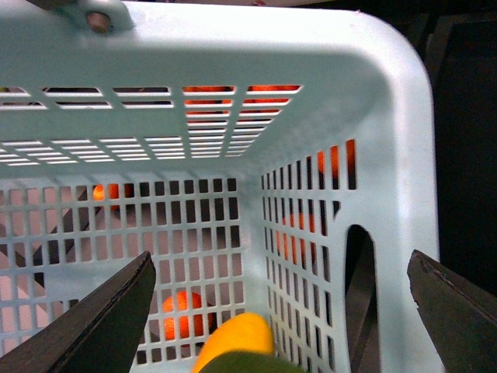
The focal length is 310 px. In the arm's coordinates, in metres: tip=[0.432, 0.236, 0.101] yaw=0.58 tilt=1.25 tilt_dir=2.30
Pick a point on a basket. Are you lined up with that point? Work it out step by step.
Basket: pixel (388, 93)
Spot straight below the gripper: (344, 351)
Gap right in the picture ≈ 0.054 m
Gap up in the picture ≈ 0.066 m
Picture right, in the arm's axes = (cos(yaw), sin(yaw)) = (cos(0.58), sin(0.58)) = (0.836, 0.548)
Picture up, in the arm's axes = (-sin(yaw), cos(yaw)) = (-0.548, 0.836)
Move = gap right * picture right + gap up * picture up = 0.054 * (0.836, 0.548) + 0.066 * (-0.548, 0.836) = (0.009, 0.085) m
Goal = tip + move = (0.432, 0.236) + (0.009, 0.085) = (0.441, 0.321) m
Distance to move = sqrt(0.009^2 + 0.085^2) = 0.085 m
Lined up (within 0.02 m)? 0.085 >= 0.02, so no
